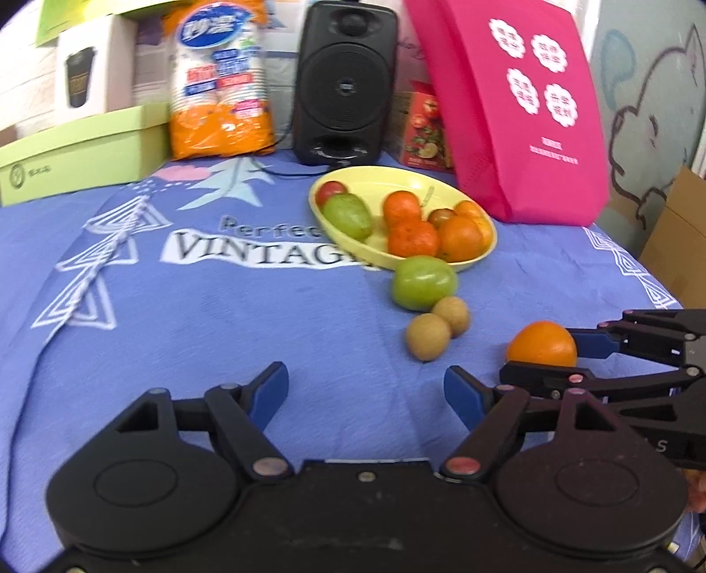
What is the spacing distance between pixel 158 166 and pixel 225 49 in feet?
0.59

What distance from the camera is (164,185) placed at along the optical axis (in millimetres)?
314

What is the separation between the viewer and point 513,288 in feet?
0.87

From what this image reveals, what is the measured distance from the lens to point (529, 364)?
15.6 centimetres

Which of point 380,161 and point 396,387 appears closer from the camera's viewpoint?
point 396,387

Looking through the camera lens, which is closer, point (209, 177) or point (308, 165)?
point (209, 177)

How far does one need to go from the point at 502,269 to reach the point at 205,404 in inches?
10.65

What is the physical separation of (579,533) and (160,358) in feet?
0.61

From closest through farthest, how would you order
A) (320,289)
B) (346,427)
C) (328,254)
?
(346,427) < (320,289) < (328,254)

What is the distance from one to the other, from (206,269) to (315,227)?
0.351ft

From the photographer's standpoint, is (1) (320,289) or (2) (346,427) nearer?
(2) (346,427)

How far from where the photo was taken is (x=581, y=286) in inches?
11.45

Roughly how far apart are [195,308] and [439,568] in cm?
19.1

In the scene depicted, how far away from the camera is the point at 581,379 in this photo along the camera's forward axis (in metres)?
0.12

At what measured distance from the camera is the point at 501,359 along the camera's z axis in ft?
0.64

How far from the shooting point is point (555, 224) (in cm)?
39.9

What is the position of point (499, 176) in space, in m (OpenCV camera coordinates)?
(0.145, -0.123, 0.321)

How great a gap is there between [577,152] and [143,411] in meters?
0.57

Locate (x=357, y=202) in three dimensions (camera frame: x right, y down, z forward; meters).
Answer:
(-0.007, -0.073, 0.268)

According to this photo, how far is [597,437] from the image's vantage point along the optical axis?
57mm

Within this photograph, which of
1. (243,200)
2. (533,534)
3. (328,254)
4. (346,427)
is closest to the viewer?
(533,534)

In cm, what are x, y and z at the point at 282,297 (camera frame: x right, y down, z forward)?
(-5.4, 0.4, 20.9)

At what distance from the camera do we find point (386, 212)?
27.5 cm
